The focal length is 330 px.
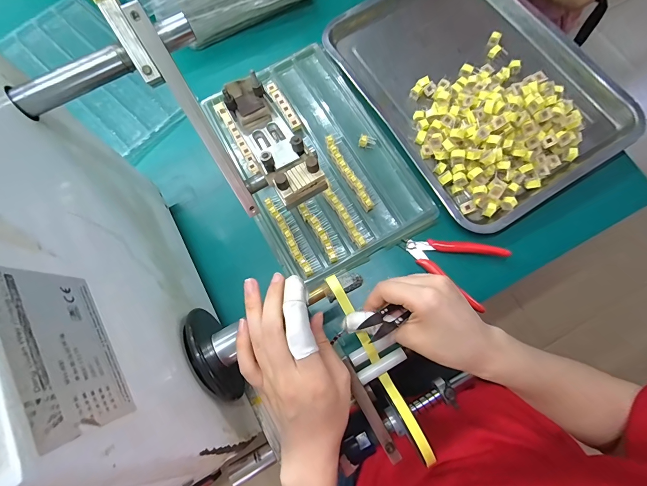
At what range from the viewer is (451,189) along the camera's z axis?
43.0 cm

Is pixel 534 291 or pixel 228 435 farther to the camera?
pixel 534 291

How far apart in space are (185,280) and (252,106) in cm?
18.8

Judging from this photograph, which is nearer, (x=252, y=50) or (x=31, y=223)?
(x=31, y=223)

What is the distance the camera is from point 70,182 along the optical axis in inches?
9.11

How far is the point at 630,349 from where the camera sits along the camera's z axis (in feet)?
4.625

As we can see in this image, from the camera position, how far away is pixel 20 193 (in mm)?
178

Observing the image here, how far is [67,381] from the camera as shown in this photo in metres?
0.144

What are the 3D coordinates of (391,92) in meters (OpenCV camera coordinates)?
(0.098, -0.217, 0.470)

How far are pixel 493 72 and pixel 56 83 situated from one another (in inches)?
19.52

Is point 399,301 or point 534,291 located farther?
point 534,291

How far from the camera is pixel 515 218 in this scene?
15.69 inches

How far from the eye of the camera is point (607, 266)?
1.343 m

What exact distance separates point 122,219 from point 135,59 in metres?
0.128

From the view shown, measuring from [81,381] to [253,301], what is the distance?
126 millimetres

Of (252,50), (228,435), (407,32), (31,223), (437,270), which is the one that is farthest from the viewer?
(252,50)

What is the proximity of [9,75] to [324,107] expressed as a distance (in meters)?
0.339

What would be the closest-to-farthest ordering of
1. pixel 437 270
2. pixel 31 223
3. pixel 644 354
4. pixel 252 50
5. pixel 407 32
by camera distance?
pixel 31 223, pixel 437 270, pixel 407 32, pixel 252 50, pixel 644 354

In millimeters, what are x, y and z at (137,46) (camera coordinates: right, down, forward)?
(-129, -136, 226)

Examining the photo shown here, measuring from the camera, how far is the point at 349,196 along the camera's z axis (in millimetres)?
434

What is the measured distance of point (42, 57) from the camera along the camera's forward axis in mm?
527

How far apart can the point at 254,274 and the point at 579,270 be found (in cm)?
157.2

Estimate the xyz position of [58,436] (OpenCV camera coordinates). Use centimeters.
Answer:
(-10.3, 7.5, 12.6)
